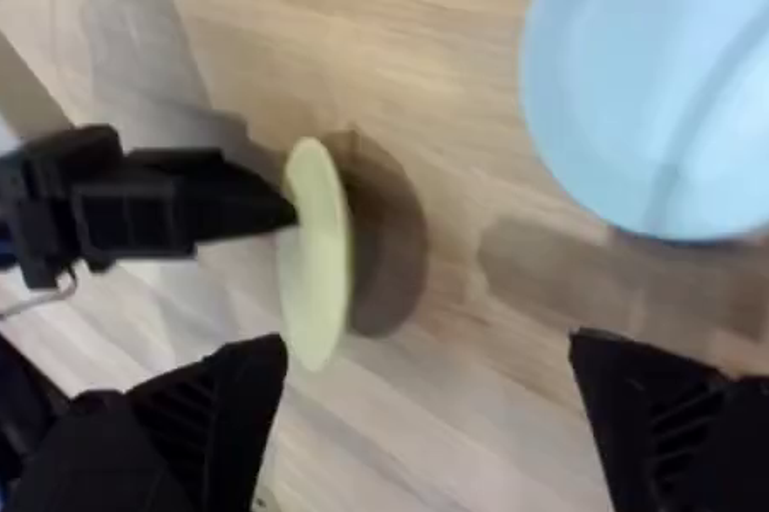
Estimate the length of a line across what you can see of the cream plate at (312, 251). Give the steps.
Physical size ≈ 11.3 cm
Opposite edges: (315, 139), (315, 371)
Size in pixels = 371 - 139 = 232 px
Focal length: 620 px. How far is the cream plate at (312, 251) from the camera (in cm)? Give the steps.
Depth = focal length · physical size / size in pixels = 620 · 11.3 / 232 = 30.2 cm
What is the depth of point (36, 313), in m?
0.67
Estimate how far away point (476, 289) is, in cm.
29.3
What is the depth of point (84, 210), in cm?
29.1
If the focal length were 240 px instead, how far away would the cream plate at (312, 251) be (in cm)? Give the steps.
Depth = focal length · physical size / size in pixels = 240 · 11.3 / 232 = 11.7 cm
